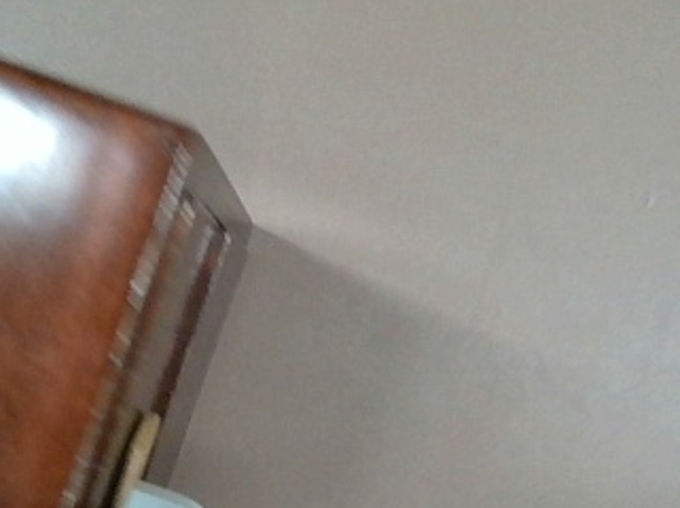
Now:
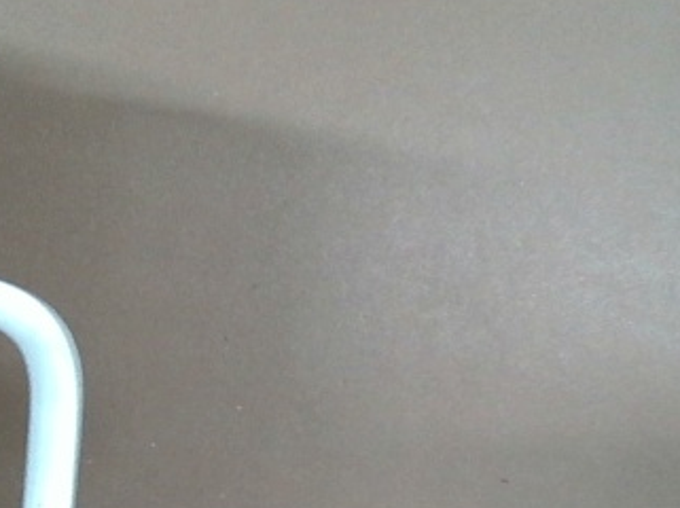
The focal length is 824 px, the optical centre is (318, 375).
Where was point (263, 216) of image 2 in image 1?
[552, 443]
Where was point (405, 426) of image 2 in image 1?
out of view
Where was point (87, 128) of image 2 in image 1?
[446, 359]
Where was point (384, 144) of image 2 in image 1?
[651, 409]
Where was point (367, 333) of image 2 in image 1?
out of view
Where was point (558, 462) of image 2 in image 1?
out of view
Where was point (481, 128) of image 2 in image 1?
out of view
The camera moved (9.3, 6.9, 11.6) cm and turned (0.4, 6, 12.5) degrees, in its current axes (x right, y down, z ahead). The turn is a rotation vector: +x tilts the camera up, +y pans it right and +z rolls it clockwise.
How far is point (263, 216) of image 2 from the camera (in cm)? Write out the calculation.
Same point in image 1: (552, 443)
Lens distortion: small
With the camera's turn undone = (552, 443) rotated by (-0.4, -6, -12.5) degrees = (471, 405)
Disparity in x = 471 - 263 = 208 px
Pixels from centre = 471 - 318 = 153 px
Depth = (focal length × move right - pixels from centre × move ahead) / disparity = (824 × 9.3 - 153 × 11.6) / 208 = (7663.2 - 1774.8) / 208 = 5888.4 / 208 = 28.3 cm
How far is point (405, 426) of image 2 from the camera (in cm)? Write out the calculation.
Same point in image 1: out of view, so can't triangulate
Estimated depth ≈ 29.1 cm
